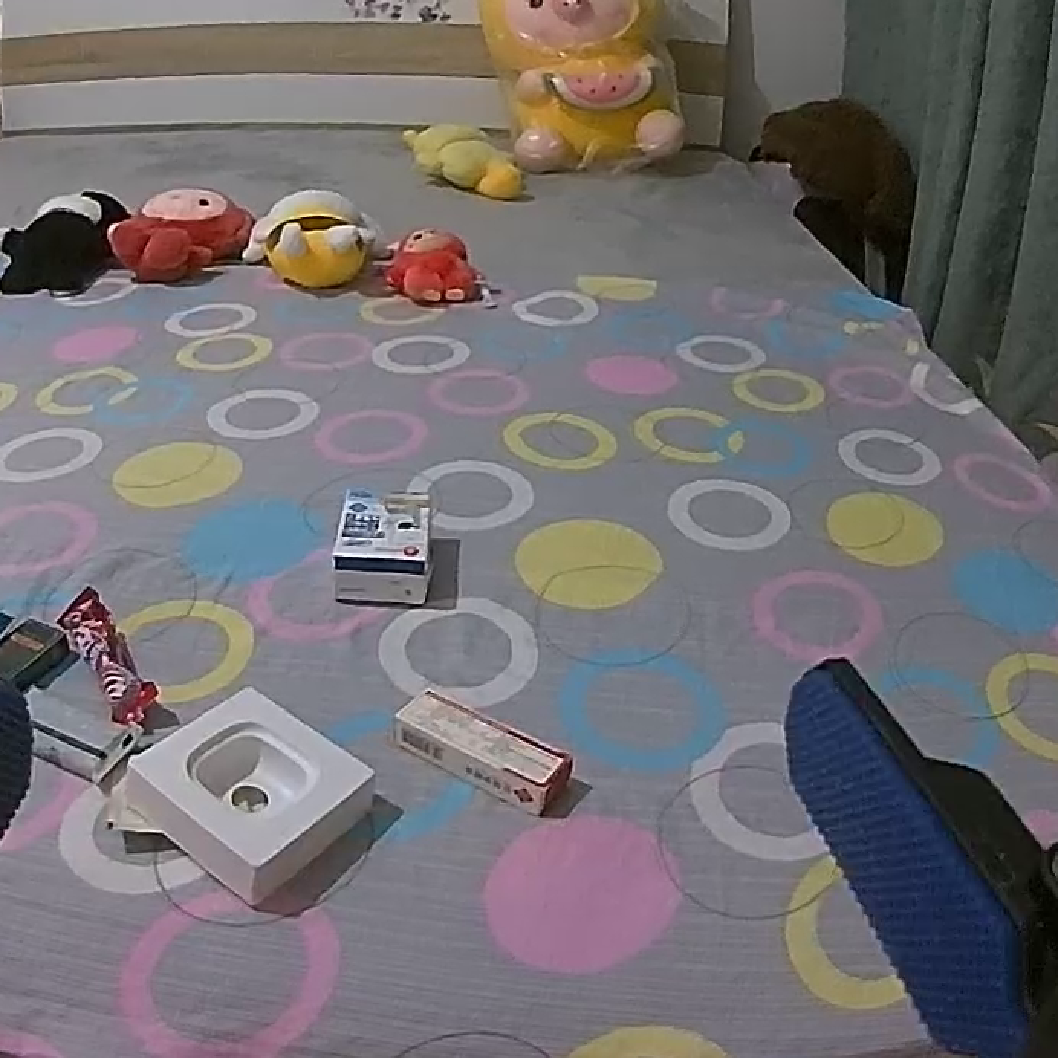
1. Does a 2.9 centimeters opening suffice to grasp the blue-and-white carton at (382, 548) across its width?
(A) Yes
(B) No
B
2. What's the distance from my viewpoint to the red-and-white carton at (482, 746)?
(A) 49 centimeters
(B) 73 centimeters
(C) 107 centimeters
A
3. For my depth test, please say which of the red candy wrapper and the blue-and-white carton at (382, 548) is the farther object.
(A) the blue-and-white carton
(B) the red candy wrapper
A
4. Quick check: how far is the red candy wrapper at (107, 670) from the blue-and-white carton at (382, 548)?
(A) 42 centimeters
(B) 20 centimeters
B
